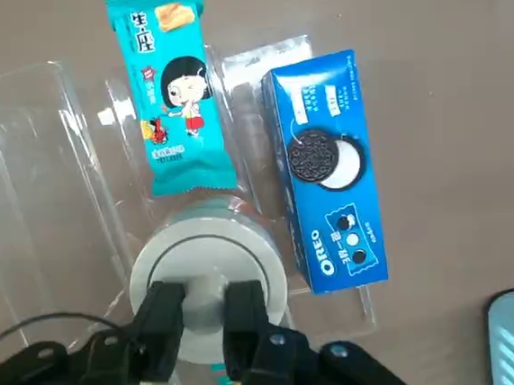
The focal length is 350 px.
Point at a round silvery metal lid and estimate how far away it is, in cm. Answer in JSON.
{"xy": [204, 253], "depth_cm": 16.2}
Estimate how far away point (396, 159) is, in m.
0.342
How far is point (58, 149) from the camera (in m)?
0.330
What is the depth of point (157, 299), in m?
0.137
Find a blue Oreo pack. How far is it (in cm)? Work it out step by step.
Location: (312, 95)
Endpoints: (306, 60), (346, 288)
Span in the image = √((346 − 306)² + (288 − 60)²) = 231 px
Real span ≈ 17.3 cm
Distance = focal length × real span / span in the image = 350 × 17.3 / 231 = 26.2 cm
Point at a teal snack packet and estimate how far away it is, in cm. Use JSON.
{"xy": [155, 22], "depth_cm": 19.7}
